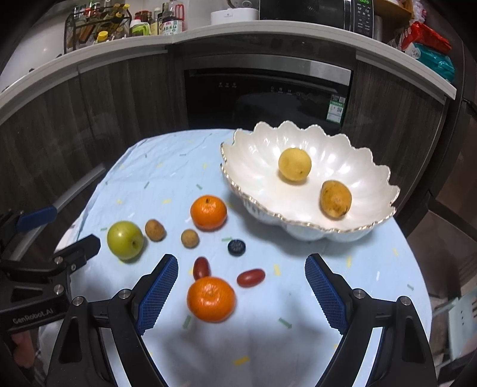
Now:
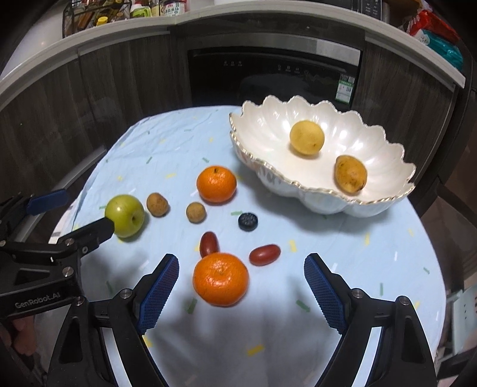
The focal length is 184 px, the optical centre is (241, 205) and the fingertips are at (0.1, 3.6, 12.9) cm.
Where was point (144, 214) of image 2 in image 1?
[143, 239]
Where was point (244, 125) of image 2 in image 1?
[236, 153]
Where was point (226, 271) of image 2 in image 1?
[215, 293]
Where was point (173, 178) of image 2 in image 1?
[169, 204]
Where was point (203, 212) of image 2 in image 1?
[196, 238]
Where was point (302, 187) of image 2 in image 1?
[284, 218]
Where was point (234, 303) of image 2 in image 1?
[222, 320]
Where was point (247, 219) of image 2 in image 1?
[235, 246]
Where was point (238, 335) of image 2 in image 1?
[226, 348]
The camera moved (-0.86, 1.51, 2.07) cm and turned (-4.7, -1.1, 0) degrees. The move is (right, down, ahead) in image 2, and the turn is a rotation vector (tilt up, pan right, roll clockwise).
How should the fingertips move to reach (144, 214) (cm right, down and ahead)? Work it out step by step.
Same point in image 1: (143, 239)
Lens distortion: too large to triangulate
Depth ≈ 18.7 cm
Right of the camera ≈ -11.0 cm
Down from the camera ≈ 1.0 cm
From the fingertips = (right, down, depth) − fingertips = (-11.0, 1.0, 18.7) − (0.1, 3.6, 12.9) = (-11.1, -2.6, 5.8) cm
Between the fingers? no
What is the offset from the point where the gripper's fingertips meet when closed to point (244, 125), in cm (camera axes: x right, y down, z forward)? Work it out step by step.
Same point in image 1: (236, 153)
Lens distortion: too large to triangulate
Depth ≈ 25.8 cm
Right of the camera ≈ 0.5 cm
Down from the camera ≈ -11.9 cm
From the fingertips = (right, down, depth) − fingertips = (0.5, -11.9, 25.8) − (0.1, 3.6, 12.9) = (0.4, -15.5, 12.9) cm
Between the fingers? no
